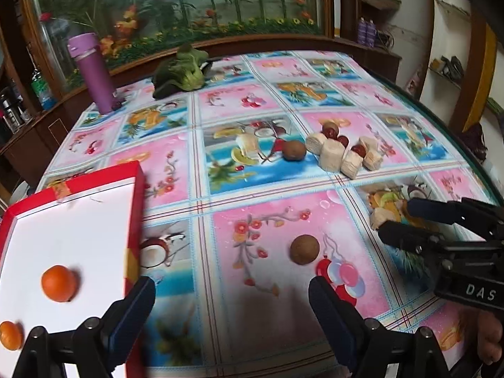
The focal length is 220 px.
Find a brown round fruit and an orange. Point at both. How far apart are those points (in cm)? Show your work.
Brown round fruit: at (304, 249), depth ~ 14.2 cm
Orange: at (58, 282), depth ~ 12.8 cm
Offset in the image plane ~ 19.2 cm
Depth offset = 14.2 - 12.8 = 1.4 cm
Distance = sqrt(offset in the image plane**2 + depth offset**2) = sqrt(19.2**2 + 1.4**2) = 19.3 cm
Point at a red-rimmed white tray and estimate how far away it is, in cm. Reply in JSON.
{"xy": [84, 223], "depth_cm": 19.5}
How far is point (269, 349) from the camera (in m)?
0.121
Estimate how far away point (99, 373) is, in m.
0.043
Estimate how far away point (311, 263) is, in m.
0.151
